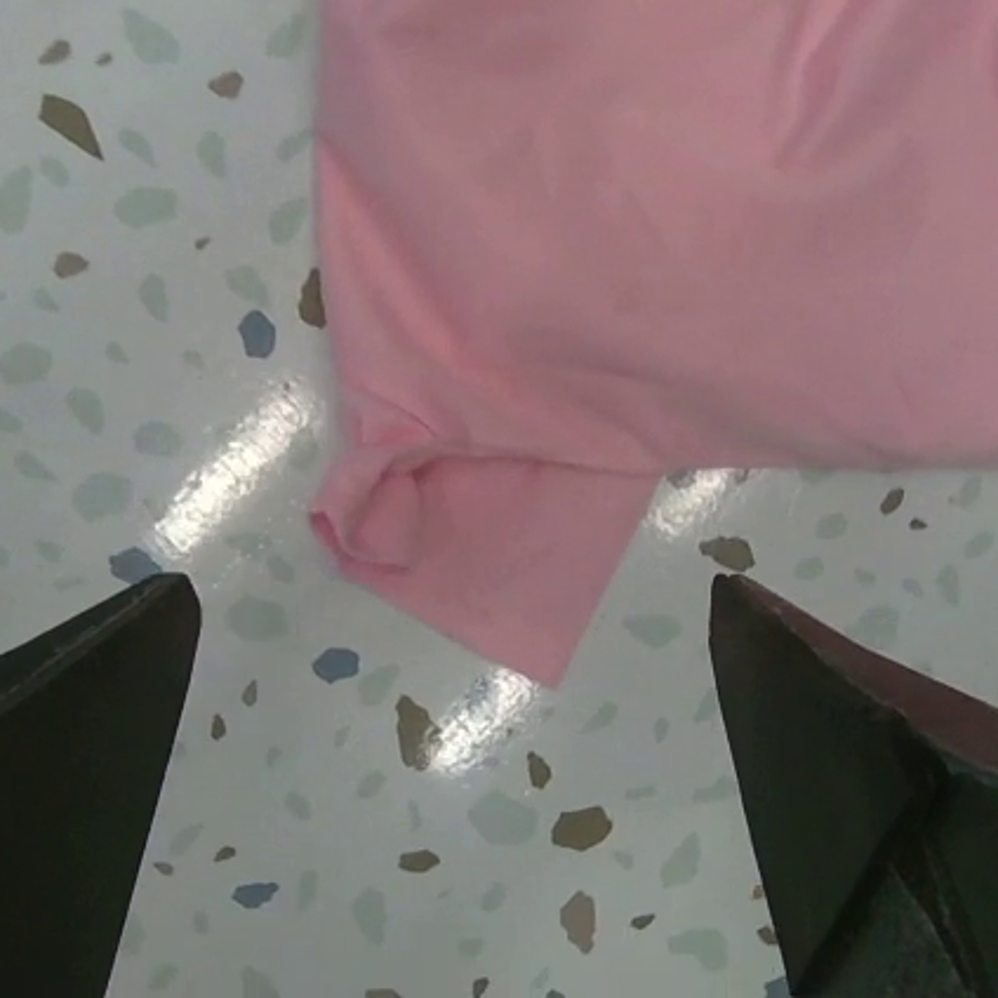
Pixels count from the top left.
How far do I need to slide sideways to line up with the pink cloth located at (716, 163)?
Roughly 8.2 centimeters to the right for the pink cloth.
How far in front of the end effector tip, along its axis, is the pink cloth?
About 19.1 centimeters along the axis.
